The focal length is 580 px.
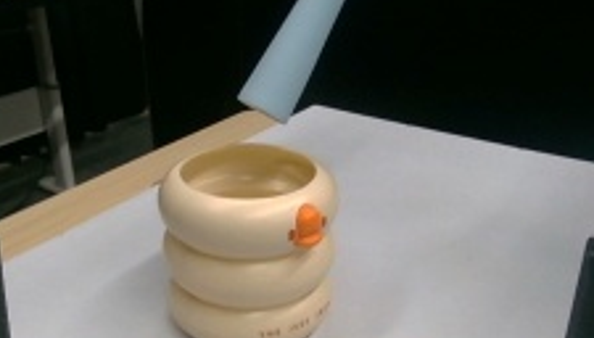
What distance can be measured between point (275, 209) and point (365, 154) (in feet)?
1.105

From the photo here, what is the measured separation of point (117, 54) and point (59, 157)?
0.608 m

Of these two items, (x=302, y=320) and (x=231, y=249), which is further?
(x=302, y=320)

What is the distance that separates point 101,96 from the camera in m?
2.363

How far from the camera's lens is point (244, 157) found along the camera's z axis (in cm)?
36.8

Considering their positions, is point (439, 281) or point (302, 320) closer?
point (302, 320)

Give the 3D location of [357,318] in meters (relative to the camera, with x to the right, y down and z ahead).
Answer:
(0.039, 0.096, 0.369)

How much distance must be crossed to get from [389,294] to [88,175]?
6.441ft

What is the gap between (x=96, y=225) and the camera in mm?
462

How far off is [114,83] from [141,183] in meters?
1.948

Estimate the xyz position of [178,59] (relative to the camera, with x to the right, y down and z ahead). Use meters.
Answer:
(-0.354, -0.322, 1.700)

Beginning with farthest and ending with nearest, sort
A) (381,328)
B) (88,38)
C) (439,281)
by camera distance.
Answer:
1. (88,38)
2. (439,281)
3. (381,328)

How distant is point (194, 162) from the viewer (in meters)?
0.348

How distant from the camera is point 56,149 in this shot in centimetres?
192.6

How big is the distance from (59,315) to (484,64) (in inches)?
23.52

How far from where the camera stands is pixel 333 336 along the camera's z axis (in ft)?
1.154

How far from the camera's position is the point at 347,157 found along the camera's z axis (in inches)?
24.00

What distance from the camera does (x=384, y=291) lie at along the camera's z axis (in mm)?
397

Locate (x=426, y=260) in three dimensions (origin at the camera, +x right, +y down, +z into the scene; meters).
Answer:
(0.095, 0.069, 0.436)

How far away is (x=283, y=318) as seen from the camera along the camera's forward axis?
1.047ft

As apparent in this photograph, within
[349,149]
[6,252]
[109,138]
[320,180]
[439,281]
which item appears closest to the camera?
[320,180]

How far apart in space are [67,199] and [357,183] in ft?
0.931

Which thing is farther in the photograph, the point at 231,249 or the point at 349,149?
the point at 349,149
